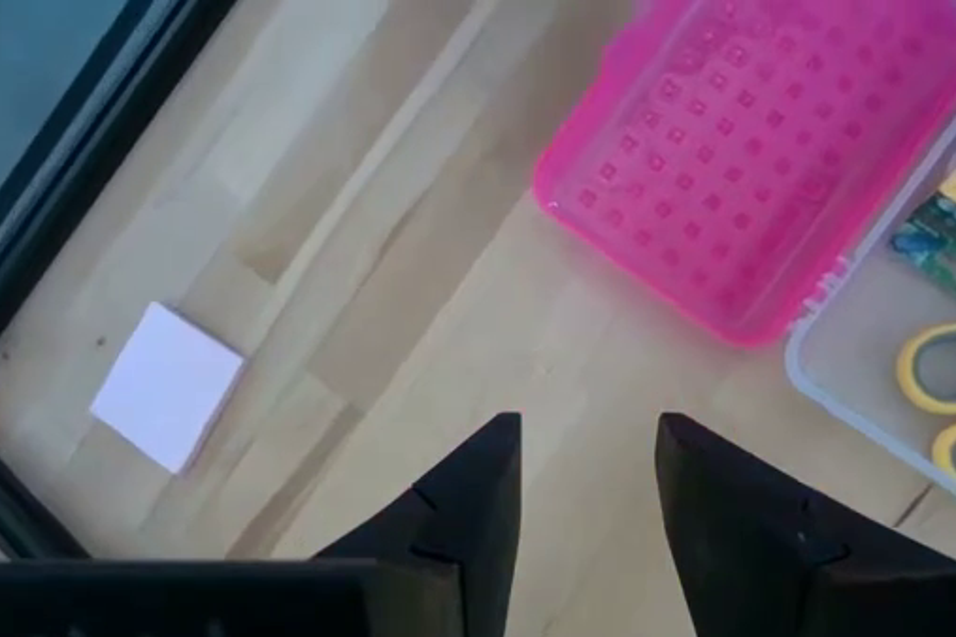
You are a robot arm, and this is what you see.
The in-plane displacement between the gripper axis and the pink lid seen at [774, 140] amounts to 10.9cm to the right and 4.8cm up.
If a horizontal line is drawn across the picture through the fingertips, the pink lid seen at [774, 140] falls above it.
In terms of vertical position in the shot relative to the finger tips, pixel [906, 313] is further up.
